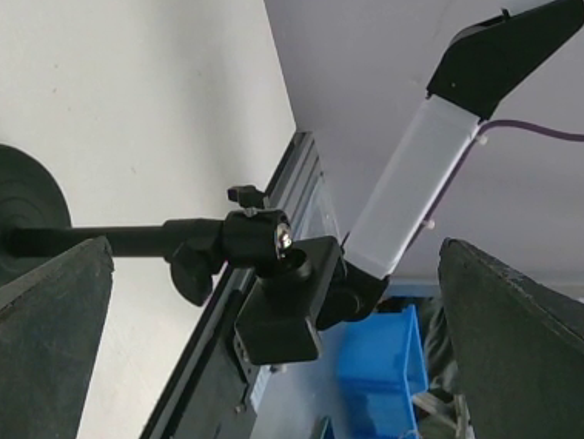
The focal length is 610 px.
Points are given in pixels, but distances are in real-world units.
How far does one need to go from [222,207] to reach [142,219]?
149 mm

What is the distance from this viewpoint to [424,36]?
78.5 cm

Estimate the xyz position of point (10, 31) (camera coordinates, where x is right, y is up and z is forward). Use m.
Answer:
(-0.172, 0.114, 0.356)

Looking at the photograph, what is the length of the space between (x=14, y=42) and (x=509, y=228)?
0.77 m

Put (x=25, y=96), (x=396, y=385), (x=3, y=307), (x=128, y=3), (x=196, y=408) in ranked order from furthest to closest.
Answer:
(x=396, y=385), (x=196, y=408), (x=128, y=3), (x=25, y=96), (x=3, y=307)

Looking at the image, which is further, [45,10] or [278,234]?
[45,10]

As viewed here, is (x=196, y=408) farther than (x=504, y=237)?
No

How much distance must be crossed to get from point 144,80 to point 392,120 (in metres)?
0.47

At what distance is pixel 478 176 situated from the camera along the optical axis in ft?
2.92

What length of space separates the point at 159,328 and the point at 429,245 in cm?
58.7

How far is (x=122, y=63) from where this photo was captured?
46.5 cm

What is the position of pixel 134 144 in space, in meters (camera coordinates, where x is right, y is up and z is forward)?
(-0.126, 0.061, 0.480)

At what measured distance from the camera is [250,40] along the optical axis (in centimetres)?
70.7

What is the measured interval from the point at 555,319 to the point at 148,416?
45.0 centimetres

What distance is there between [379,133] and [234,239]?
653 millimetres

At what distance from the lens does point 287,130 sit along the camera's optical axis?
82.0cm

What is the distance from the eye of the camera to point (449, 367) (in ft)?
7.46

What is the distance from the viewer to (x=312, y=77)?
2.829 ft

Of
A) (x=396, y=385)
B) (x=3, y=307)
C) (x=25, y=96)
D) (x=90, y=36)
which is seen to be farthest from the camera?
(x=396, y=385)

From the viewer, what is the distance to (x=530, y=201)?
89.4 centimetres

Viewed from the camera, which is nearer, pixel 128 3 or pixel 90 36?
pixel 90 36

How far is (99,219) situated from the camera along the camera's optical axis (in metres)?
0.44

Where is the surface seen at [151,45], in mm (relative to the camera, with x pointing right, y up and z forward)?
(-120, 149, 505)
